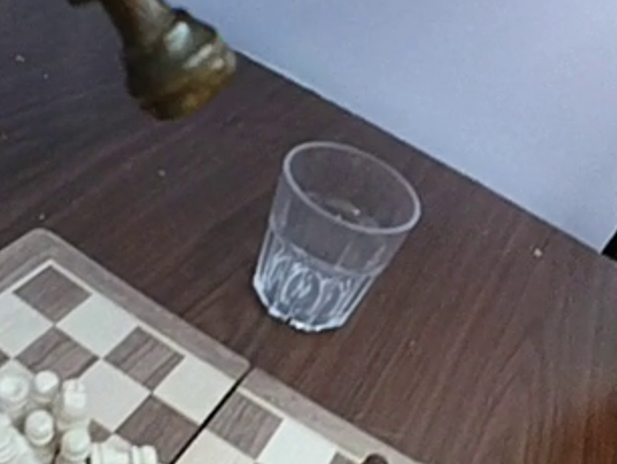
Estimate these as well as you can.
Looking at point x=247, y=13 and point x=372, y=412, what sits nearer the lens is point x=372, y=412.
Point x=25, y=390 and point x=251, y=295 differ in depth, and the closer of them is point x=25, y=390.
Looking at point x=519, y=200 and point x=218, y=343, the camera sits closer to point x=218, y=343.
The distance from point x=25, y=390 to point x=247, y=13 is 0.574 m.
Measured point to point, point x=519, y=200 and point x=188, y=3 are 0.437 m apart.
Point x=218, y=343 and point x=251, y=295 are 0.080 m apart.
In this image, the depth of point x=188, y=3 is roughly 0.751 m.
